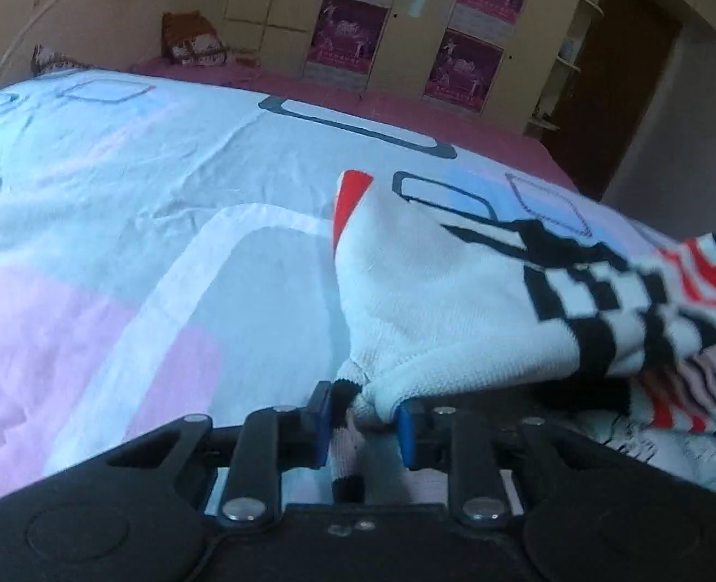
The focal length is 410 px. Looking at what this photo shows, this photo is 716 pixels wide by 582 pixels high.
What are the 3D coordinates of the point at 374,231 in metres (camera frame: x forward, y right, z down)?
(0.218, 0.009, -0.032)

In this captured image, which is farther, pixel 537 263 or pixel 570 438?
pixel 537 263

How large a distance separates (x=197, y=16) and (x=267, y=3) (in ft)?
2.070

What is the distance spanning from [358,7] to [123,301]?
7.864 ft

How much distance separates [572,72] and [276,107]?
2.881 metres

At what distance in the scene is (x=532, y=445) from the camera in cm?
8.0

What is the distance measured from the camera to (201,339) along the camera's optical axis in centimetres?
16.5

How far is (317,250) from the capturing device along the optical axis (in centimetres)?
24.1

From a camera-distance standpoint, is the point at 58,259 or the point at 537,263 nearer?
the point at 58,259

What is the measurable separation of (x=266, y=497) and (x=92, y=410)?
0.336ft

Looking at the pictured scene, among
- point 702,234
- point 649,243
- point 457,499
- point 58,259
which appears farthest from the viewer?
point 702,234

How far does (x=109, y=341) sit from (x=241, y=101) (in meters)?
0.370

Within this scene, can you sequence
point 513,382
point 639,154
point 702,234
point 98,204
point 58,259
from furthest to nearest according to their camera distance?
point 639,154
point 702,234
point 98,204
point 58,259
point 513,382

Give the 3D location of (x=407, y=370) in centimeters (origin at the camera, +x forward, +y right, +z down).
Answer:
(13.8, 1.7, 2.7)

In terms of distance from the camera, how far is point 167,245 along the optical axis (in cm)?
20.4

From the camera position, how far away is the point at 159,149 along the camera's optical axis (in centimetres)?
28.3

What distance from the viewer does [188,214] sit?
9.05 inches

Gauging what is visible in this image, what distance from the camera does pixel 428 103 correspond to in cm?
228.6

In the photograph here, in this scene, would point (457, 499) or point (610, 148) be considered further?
point (610, 148)

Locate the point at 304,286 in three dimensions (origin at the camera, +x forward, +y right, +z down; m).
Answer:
(0.212, -0.028, -0.002)

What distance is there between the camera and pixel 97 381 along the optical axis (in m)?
0.132

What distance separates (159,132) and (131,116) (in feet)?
0.190

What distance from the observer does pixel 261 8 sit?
6.242 ft
